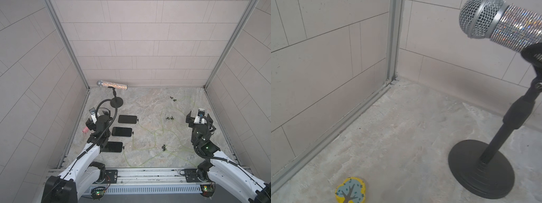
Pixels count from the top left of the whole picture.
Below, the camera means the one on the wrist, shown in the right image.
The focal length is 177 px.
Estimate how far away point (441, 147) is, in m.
0.361
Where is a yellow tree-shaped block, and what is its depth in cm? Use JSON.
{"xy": [349, 196], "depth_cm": 27.1}
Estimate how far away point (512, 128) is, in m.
0.262
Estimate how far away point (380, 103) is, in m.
0.460
